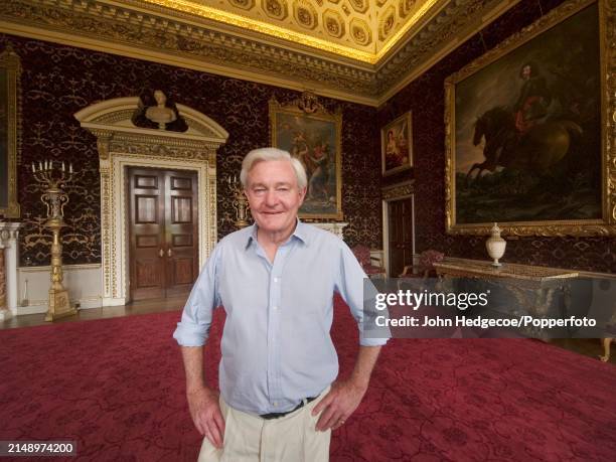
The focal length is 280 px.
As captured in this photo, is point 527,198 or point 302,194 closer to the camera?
point 302,194

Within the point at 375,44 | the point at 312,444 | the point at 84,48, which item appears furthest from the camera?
the point at 375,44

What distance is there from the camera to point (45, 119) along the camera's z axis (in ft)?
17.3

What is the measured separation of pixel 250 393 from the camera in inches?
40.6

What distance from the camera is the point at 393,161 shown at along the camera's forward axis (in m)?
7.67

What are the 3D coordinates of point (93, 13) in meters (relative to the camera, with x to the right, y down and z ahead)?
(-4.24, -4.29, 5.45)

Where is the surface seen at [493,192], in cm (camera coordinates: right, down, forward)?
(330, -68, 491)

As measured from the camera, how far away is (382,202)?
8.20m

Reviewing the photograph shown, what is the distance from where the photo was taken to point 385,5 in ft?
23.5

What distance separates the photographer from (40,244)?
5254mm

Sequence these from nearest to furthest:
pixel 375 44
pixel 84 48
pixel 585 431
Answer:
pixel 585 431 → pixel 84 48 → pixel 375 44

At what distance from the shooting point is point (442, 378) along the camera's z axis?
2.71 metres

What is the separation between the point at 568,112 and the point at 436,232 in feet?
9.84

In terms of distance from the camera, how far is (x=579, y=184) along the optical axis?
3779mm

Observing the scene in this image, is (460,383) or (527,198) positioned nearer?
(460,383)

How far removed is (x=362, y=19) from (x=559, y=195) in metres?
6.68

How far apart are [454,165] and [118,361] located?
641 cm

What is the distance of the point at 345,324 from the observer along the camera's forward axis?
167 inches

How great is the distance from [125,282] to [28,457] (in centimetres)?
438

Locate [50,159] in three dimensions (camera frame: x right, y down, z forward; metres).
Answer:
(-4.93, -1.37, 5.29)

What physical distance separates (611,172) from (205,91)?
7349 millimetres

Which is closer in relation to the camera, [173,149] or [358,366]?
[358,366]

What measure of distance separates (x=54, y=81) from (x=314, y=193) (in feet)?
19.1
